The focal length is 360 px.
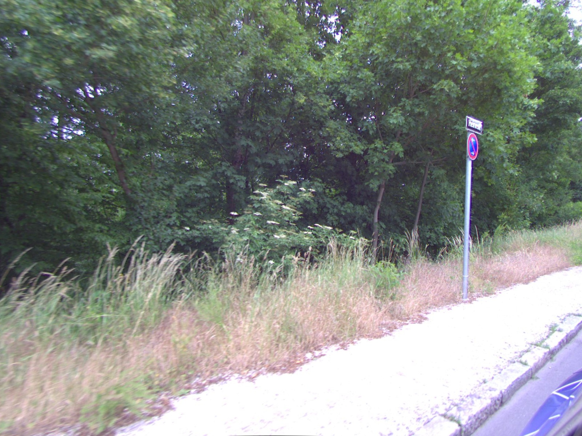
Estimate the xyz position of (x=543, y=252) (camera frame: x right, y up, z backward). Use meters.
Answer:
(6.90, -0.90, -10.22)

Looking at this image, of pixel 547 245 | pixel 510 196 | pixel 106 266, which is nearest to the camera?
pixel 106 266

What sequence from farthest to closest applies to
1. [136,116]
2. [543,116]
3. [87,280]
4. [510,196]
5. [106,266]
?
[510,196] > [543,116] > [106,266] > [87,280] > [136,116]

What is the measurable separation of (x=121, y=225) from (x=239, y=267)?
16123 mm

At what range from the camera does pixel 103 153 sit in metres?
7.66

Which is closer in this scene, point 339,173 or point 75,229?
point 75,229

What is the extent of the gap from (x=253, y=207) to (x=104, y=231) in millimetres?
3165

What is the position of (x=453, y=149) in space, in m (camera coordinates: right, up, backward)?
(4.55, 1.85, -10.34)

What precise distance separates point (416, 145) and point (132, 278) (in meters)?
11.7

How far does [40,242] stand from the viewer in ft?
23.5

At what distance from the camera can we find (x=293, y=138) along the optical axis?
9630mm

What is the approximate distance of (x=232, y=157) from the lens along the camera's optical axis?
9925 millimetres

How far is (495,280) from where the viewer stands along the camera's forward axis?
7.53 meters

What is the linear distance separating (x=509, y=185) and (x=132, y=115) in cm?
1991

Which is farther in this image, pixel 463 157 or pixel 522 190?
pixel 522 190

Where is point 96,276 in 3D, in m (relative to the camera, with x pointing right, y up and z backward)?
(-4.43, -1.28, -8.04)

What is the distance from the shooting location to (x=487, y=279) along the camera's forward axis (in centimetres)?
755

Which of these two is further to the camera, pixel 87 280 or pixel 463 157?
pixel 463 157

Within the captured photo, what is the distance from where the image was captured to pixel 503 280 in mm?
7601

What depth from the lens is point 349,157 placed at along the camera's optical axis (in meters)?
12.6

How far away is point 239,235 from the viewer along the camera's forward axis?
281 inches

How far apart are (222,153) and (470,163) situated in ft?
23.3

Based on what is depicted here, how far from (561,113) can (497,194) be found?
6.20m
